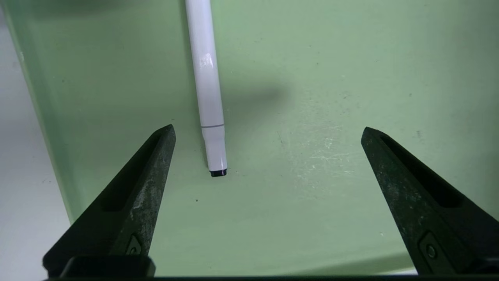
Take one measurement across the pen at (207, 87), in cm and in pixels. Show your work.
Actual size ≈ 1.6 cm
Opposite edges: (196, 88), (219, 86)
Apparent size = √((219 - 196)² + (88 - 86)²) = 23 px
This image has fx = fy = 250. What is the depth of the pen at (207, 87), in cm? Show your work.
Depth = focal length × actual size / apparent size = 250 × 1.6 / 23 = 17.4 cm
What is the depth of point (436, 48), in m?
0.188
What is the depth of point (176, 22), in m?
0.168
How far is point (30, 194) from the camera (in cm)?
18.5
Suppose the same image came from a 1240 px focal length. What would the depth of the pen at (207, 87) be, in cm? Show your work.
Depth = focal length × actual size / apparent size = 1240 × 1.6 / 23 = 86.3 cm
